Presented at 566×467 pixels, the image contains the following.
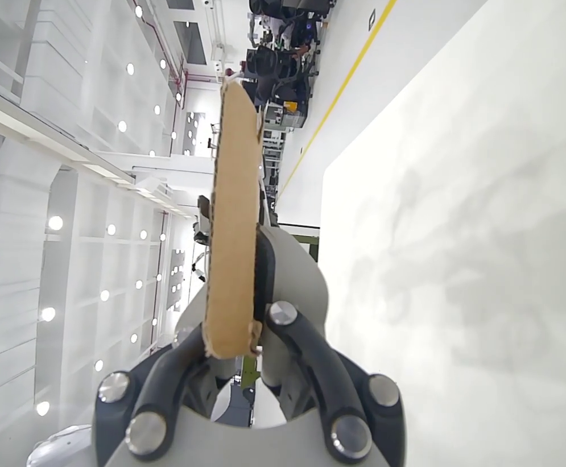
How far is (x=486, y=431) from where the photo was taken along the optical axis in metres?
0.22

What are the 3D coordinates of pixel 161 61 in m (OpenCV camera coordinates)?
(-3.093, -4.365, 6.593)

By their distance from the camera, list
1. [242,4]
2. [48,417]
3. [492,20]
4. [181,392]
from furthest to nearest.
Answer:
[242,4] > [48,417] > [492,20] > [181,392]

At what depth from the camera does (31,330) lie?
369.0 cm

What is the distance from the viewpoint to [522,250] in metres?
0.21

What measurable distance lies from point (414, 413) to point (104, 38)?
6606mm

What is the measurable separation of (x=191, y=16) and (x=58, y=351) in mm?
7685

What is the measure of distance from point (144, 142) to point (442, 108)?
23.549 ft

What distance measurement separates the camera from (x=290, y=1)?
11.024ft

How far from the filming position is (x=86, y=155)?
166.30 inches

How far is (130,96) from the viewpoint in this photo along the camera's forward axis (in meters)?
5.71

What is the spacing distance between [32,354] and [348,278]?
5.45 meters

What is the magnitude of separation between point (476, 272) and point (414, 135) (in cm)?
19.9

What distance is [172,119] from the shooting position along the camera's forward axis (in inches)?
275.19

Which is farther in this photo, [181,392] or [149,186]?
[149,186]

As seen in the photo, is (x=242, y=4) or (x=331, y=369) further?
(x=242, y=4)

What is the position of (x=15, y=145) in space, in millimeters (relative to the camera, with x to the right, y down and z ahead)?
(-3923, -1311, 3472)

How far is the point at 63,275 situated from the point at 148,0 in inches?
241.50

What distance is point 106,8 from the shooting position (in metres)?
4.33

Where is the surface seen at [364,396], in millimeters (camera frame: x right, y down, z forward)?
(21, 42, 69)

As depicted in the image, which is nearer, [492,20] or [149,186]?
[492,20]

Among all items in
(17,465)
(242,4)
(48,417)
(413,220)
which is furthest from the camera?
(242,4)

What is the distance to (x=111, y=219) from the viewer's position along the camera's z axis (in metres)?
5.62
